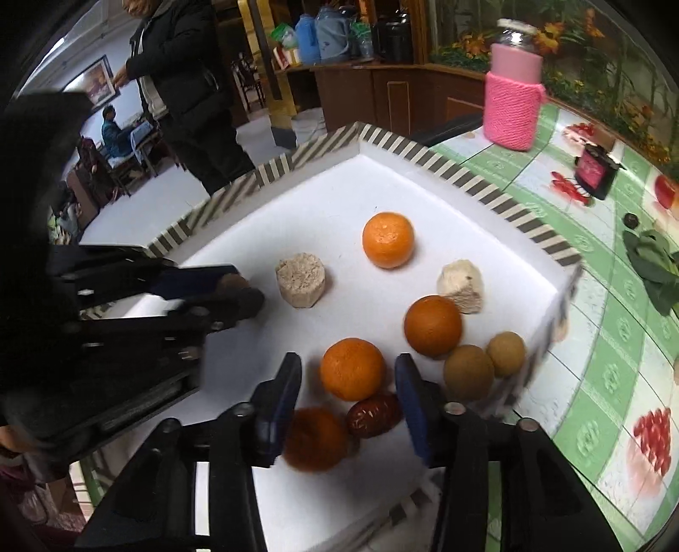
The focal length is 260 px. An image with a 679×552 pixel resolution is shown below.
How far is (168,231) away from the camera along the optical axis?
0.522 feet

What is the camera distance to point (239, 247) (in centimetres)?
18.7

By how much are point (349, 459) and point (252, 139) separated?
2966mm

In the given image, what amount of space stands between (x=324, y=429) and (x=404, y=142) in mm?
209

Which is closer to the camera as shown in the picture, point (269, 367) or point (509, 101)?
point (269, 367)

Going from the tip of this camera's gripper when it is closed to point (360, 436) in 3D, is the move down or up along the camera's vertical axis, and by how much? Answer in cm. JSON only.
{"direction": "down", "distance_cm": 3.0}

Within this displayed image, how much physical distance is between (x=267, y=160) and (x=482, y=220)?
217.4 cm

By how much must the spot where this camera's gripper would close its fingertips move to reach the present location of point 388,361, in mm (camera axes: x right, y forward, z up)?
(21, 5, 0)

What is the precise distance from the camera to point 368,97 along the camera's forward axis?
3.376 feet

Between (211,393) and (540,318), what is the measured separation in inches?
8.19

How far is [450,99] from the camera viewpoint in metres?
0.894

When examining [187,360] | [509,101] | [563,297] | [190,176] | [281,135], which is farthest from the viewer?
[190,176]

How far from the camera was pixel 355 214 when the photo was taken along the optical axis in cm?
19.4

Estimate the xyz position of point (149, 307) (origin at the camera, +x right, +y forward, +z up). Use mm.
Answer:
(-159, 167, -12)

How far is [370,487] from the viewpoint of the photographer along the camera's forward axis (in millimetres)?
99

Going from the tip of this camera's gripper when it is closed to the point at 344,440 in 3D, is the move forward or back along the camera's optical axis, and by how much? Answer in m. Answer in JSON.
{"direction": "back", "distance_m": 0.028}

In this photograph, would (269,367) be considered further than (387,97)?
No

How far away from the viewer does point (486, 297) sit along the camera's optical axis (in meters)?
0.146

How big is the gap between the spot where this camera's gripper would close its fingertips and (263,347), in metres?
0.052

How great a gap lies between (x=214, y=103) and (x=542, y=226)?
1.072 meters

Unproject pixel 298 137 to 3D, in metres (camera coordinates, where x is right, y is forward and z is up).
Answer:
(-0.336, 1.575, 1.078)

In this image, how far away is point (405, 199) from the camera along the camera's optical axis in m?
0.197

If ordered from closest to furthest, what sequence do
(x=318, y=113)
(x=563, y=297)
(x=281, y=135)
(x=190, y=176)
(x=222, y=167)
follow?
(x=563, y=297) → (x=222, y=167) → (x=318, y=113) → (x=281, y=135) → (x=190, y=176)

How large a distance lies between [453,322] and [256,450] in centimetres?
9.8

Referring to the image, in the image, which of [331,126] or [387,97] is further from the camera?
[331,126]

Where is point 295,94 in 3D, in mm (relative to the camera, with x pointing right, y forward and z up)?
(-370, 1455, 1424)

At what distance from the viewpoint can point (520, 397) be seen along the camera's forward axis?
3.36 inches
